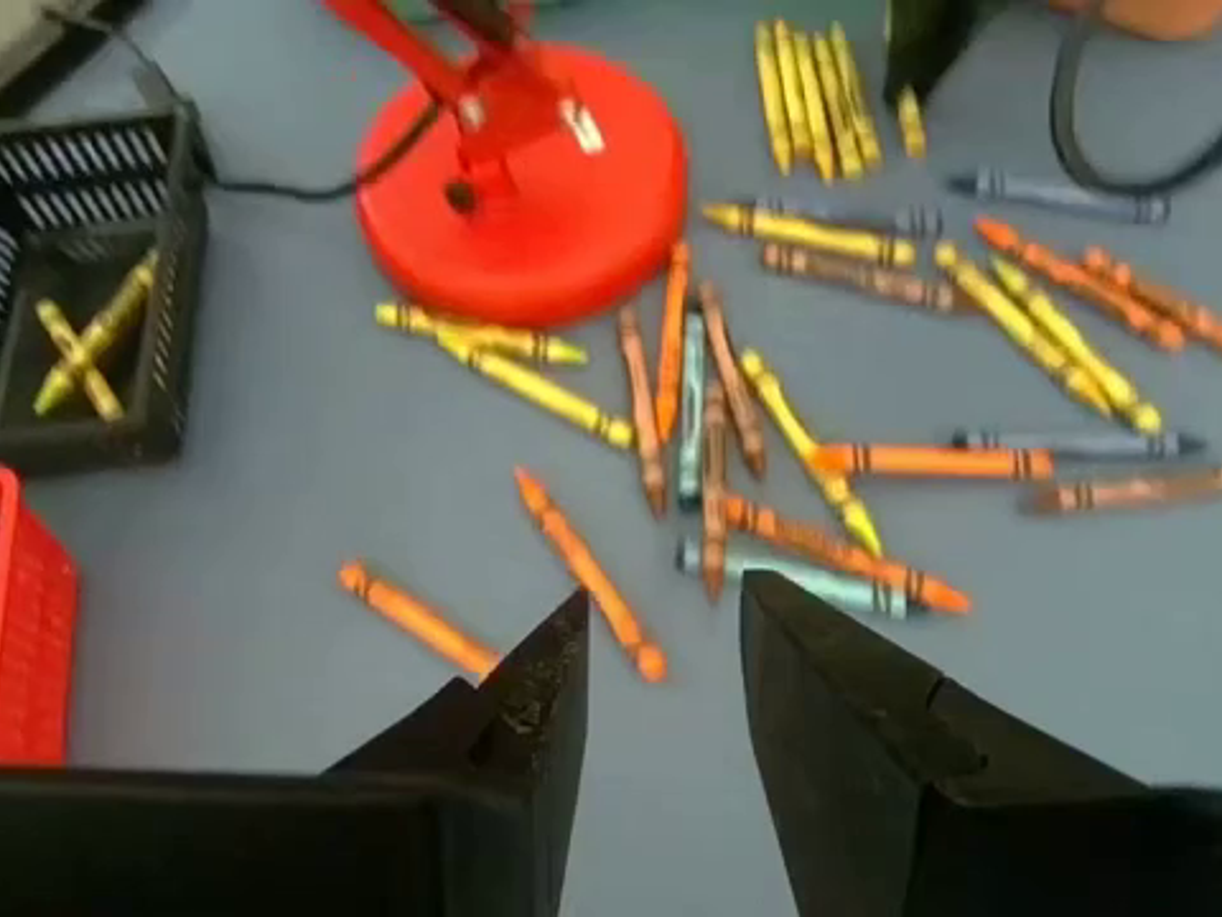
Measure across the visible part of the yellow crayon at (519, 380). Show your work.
True span ≈ 9.3 cm
Edges: (438, 337), (633, 441)
Apparent span = √((633 − 438)² + (441 − 337)²) = 221 px
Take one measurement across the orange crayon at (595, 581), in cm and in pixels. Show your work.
True span ≈ 9.5 cm
Edges: (517, 467), (662, 679)
Apparent span = √((662 − 517)² + (679 − 467)²) = 257 px
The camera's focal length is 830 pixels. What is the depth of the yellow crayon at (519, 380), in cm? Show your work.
Depth = focal length × true span / apparent span = 830 × 9.3 / 221 = 34.9 cm
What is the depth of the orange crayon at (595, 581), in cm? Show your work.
Depth = focal length × true span / apparent span = 830 × 9.5 / 257 = 30.7 cm
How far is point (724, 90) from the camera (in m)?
0.40
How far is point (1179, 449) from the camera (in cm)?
30.6
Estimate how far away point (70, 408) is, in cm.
33.8
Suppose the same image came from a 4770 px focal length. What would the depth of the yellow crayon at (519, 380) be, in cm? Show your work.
Depth = focal length × true span / apparent span = 4770 × 9.3 / 221 = 200.7 cm
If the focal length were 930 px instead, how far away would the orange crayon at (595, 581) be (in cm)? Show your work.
Depth = focal length × true span / apparent span = 930 × 9.5 / 257 = 34.4 cm
